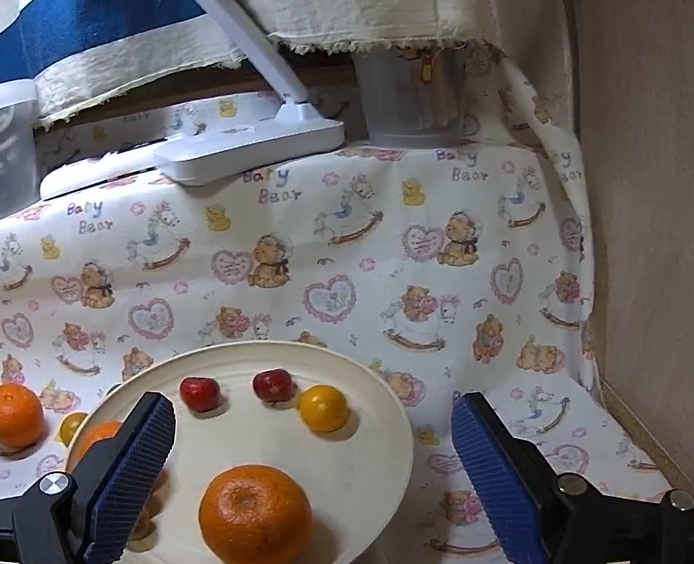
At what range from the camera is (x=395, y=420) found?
0.22m

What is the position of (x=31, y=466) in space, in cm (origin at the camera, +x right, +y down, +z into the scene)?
(-21.2, 12.7, 20.8)

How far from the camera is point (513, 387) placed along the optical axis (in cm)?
29.6

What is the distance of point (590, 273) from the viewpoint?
0.853 feet

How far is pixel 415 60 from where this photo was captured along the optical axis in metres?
0.25

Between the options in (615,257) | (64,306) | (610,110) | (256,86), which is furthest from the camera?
(256,86)

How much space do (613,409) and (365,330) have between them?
198 millimetres

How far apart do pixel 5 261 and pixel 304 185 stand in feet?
0.79

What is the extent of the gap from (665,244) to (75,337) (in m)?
0.42

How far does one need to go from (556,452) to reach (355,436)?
0.13m

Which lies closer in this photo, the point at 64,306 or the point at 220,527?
the point at 220,527

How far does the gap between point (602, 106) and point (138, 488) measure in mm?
322

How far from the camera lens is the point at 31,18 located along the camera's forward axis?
217mm

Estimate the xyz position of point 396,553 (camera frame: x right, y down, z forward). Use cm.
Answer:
(2.7, 13.5, 17.8)

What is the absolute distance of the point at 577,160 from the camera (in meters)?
0.26

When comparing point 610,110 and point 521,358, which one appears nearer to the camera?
point 610,110

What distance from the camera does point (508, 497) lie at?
0.246 ft

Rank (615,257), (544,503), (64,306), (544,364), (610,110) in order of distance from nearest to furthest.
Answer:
(544,503) → (610,110) → (615,257) → (64,306) → (544,364)

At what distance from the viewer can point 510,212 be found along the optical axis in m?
0.29

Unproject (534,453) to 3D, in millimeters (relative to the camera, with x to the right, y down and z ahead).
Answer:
(42, 38, 82)

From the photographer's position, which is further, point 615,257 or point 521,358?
point 521,358

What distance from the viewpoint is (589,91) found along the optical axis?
9.61 inches

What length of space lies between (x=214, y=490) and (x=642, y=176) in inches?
11.63
